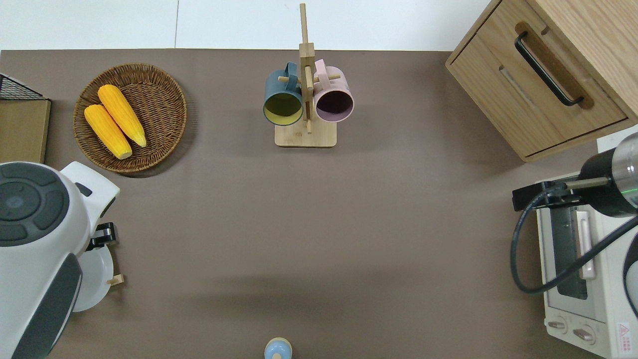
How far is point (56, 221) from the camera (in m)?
0.273
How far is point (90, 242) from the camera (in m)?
0.515
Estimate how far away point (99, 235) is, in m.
0.492
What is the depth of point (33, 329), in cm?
27.4
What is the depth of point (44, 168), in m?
0.287
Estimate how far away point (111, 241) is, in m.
0.523
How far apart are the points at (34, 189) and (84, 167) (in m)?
0.170
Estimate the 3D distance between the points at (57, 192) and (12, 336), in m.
0.113
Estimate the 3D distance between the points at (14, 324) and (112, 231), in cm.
26.7
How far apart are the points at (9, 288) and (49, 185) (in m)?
0.081
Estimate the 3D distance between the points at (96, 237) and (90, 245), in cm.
3.2
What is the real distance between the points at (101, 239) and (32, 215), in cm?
26.4
